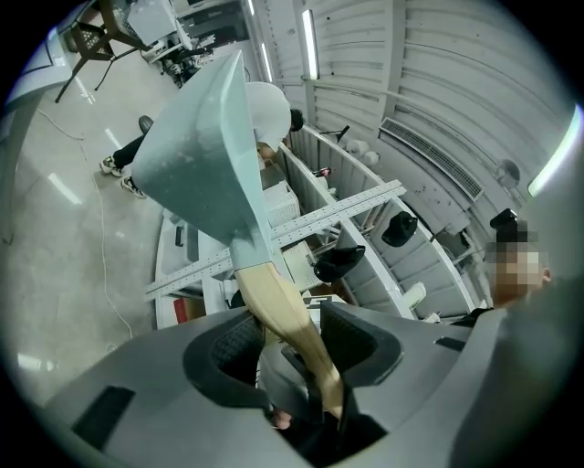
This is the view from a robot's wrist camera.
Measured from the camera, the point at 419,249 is 77.2 cm away.
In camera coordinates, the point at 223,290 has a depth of 77.1 cm.
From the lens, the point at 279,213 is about 90.5 cm away.
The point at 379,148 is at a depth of 147.7 cm.
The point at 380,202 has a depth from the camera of 80.4 cm.
